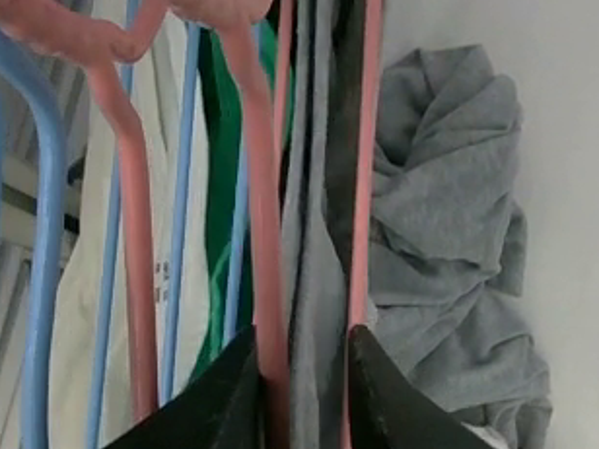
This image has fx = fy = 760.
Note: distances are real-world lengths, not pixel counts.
The point at (426, 284) is how far from the point at (384, 376)? A rough figure will do. Use a full sentence.
The direct distance between the point at (384, 376) and the point at (426, 284) works out to 0.31 m.
Range to the point at (518, 292)? A rough figure will do. Use a full sentence.
Looking through the camera, the point at (518, 292) is about 0.47 m away.
Guess how far the point at (384, 376) is from the lens. A rough figure will do. Use a full sentence.
The camera is separated from the point at (384, 376) by 0.11 m.
